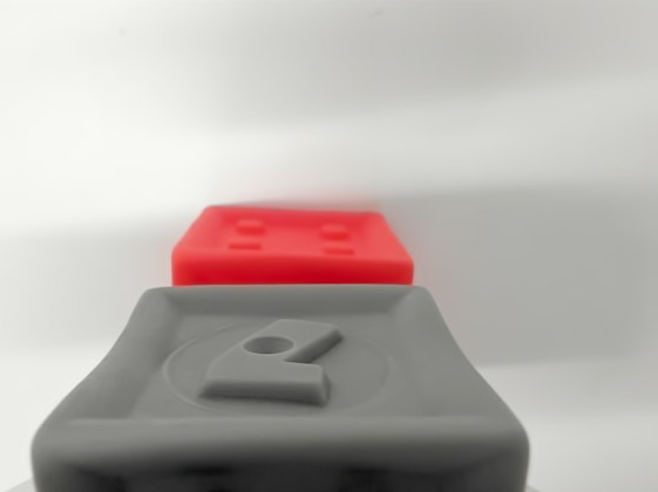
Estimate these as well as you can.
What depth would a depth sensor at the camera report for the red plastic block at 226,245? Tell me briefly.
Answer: 14.0 centimeters or so.
